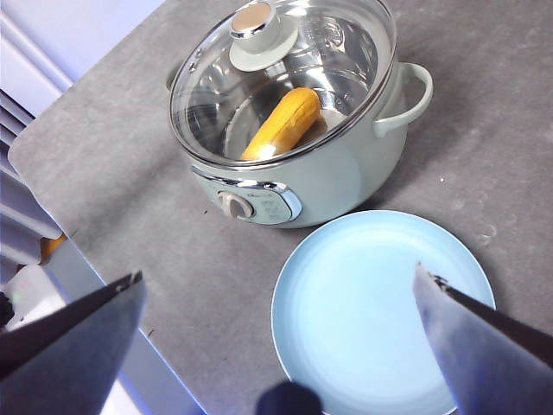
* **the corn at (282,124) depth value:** 17 in
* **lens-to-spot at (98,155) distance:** 25 in
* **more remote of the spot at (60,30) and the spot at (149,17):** the spot at (60,30)
